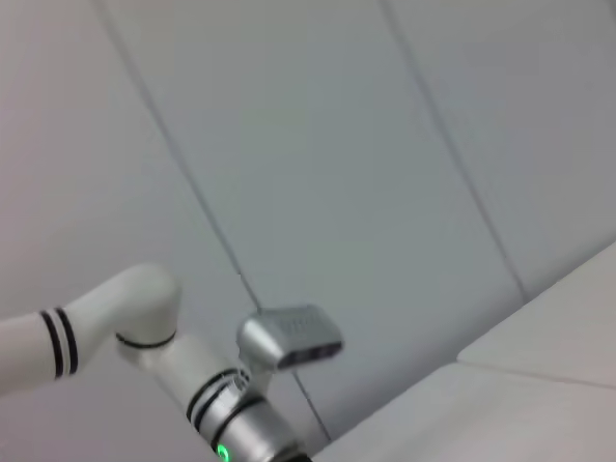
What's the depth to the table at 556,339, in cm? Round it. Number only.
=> 81
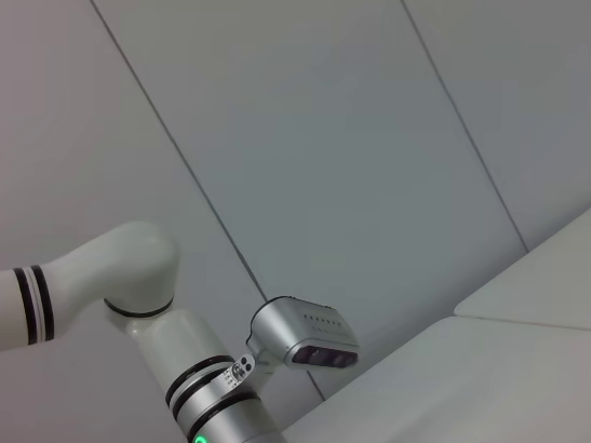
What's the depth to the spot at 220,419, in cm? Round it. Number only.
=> 47
